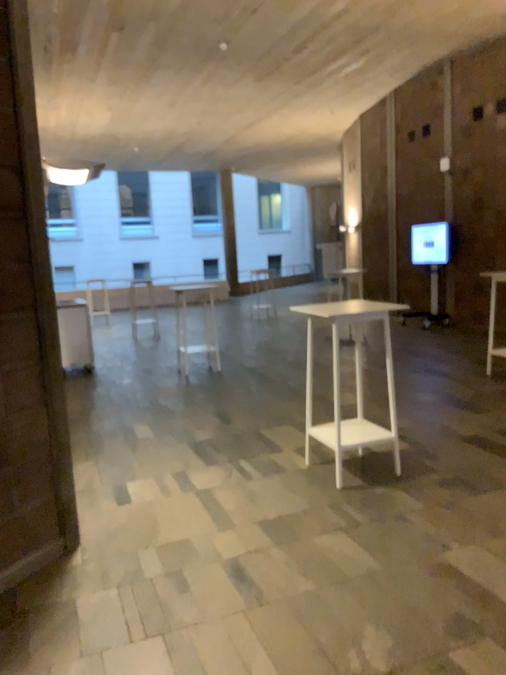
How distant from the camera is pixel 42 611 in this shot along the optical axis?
2611 mm

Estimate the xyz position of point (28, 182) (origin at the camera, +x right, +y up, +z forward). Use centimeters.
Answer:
(-113, 75, 288)

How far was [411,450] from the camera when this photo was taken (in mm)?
4324

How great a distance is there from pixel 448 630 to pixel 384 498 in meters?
1.29

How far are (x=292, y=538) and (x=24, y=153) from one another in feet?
8.15

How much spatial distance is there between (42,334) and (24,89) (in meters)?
1.25

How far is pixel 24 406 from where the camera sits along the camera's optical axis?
9.61ft

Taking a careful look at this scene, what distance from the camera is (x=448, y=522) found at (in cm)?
321

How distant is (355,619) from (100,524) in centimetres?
170

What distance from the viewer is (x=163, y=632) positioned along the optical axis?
7.90 ft

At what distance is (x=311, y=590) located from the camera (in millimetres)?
2639

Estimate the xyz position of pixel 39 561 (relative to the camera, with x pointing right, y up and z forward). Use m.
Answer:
(-1.11, -1.21, 2.97)

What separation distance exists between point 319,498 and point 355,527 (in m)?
0.45

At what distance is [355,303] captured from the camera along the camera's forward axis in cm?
399

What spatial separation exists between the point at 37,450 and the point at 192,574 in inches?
41.0

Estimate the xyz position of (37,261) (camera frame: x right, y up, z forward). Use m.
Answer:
(-1.10, 0.35, 2.90)

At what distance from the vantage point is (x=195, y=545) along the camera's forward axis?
3113 mm

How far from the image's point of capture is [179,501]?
145 inches
